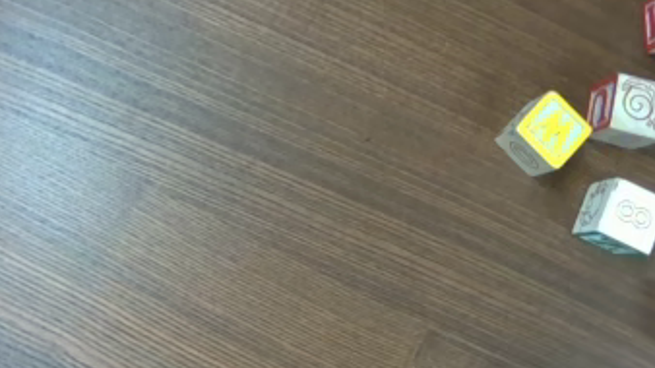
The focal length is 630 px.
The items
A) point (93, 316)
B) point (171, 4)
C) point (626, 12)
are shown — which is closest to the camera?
point (93, 316)

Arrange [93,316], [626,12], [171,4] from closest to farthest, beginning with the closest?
1. [93,316]
2. [171,4]
3. [626,12]

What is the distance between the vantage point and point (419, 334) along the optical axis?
32.7 cm

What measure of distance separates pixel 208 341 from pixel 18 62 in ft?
0.58

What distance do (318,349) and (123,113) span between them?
159 millimetres

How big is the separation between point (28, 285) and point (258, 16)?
184 millimetres

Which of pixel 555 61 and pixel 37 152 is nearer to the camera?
pixel 37 152

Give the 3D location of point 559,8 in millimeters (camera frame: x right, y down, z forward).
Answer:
(131, -99, 358)

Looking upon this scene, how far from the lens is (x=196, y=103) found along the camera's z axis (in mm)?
333

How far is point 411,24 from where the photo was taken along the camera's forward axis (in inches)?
13.74

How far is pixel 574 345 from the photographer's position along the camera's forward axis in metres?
0.33

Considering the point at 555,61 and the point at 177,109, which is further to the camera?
the point at 555,61

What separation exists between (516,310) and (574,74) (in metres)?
0.14

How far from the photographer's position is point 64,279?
31.5 centimetres

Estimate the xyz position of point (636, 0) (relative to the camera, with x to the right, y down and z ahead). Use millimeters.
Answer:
(178, -105, 363)

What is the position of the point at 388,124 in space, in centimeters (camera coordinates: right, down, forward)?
(3.3, -3.2, 34.0)

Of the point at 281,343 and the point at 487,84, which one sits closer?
the point at 281,343

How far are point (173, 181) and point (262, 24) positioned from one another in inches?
3.83

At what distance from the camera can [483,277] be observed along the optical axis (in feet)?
1.09

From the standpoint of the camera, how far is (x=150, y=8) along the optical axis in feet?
1.11

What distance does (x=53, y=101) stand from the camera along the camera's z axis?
0.33 m

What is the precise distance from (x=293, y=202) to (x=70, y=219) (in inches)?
4.49

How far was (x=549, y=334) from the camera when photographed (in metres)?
0.33
